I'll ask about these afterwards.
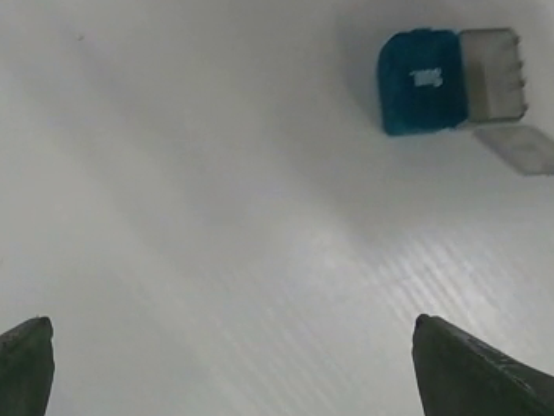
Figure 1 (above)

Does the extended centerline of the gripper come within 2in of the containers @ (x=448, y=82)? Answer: no
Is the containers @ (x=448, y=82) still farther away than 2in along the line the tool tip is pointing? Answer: yes
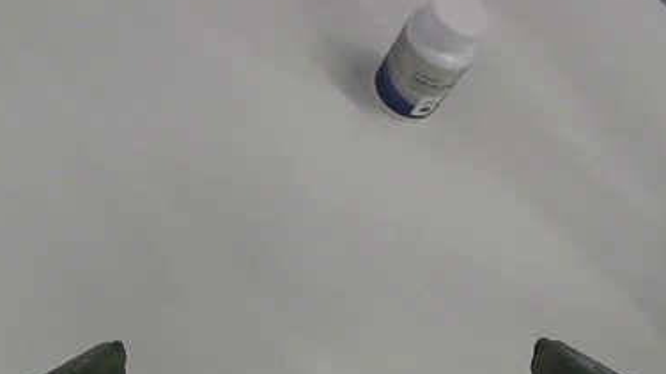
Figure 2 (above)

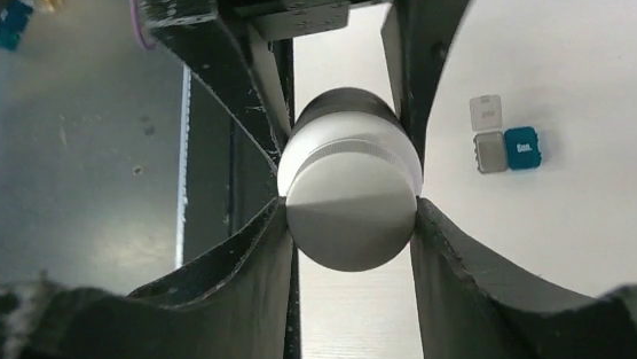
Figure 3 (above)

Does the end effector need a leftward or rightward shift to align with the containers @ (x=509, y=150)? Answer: right
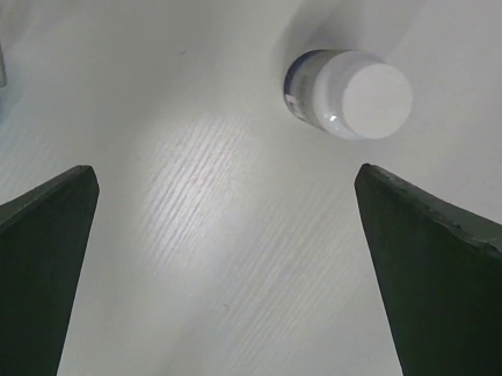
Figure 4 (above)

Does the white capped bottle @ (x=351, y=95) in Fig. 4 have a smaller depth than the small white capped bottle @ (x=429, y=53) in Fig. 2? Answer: yes
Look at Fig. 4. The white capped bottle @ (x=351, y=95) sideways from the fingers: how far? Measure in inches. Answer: 2.4in right
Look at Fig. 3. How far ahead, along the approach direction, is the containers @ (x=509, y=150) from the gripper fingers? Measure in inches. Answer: 7.5in
